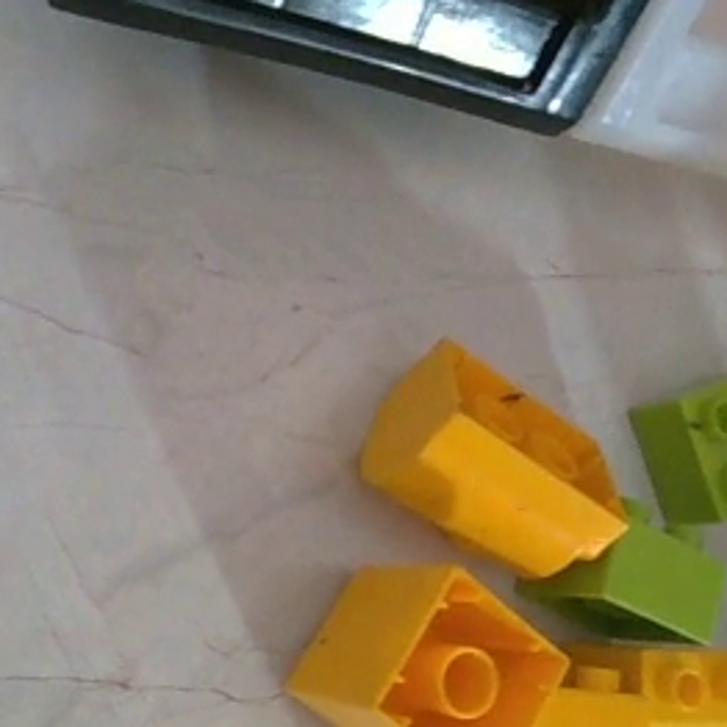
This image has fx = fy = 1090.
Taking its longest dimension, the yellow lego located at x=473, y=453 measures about 55 mm.
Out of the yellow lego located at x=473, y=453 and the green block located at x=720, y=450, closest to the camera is the yellow lego.
